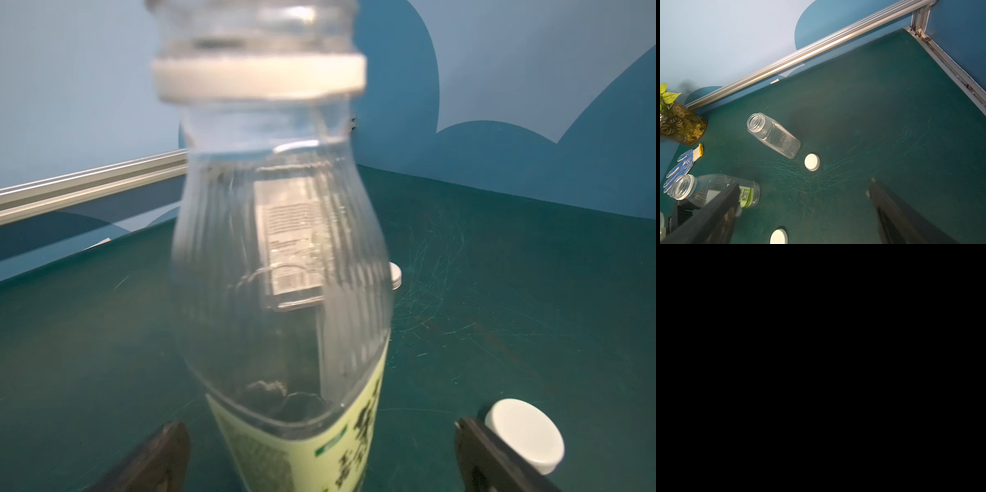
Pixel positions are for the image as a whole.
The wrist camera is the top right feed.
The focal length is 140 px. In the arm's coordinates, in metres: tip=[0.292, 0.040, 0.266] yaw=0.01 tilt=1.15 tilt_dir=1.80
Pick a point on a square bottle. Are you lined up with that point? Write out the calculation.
Square bottle: at (779, 140)
Where the gripper would land if it went straight down: (859, 213)
Offset right in the image: about -0.142 m
Offset up in the image: about 0.136 m
Image right, in the arm's axes = (cos(yaw), sin(yaw)) = (cos(0.01), sin(0.01)) = (1.000, 0.010)
Image up, in the arm's axes = (-sin(yaw), cos(yaw)) = (-0.010, 1.000)
Move = offset right * image right + offset up * image up = -0.142 * (1.000, 0.010) + 0.136 * (-0.010, 1.000) = (-0.143, 0.135) m
Goal = tip + move = (0.292, 0.040) + (-0.143, 0.135) = (0.149, 0.175) m
Length of the move = sqrt((-0.143)^2 + 0.135^2) = 0.197 m
Lined up (within 0.02 m)? 0.197 >= 0.02, so no
